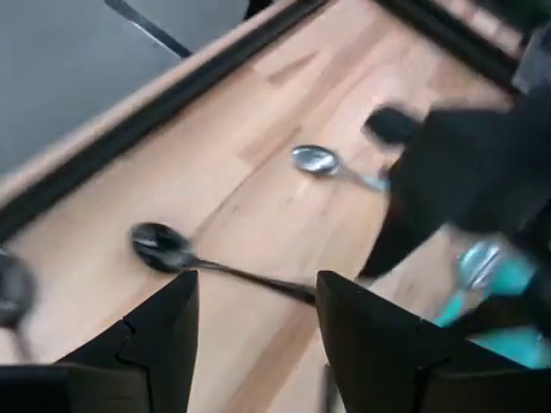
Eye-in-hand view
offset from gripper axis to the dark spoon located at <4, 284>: left 15 cm and down 7 cm
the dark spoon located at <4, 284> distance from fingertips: 21 cm
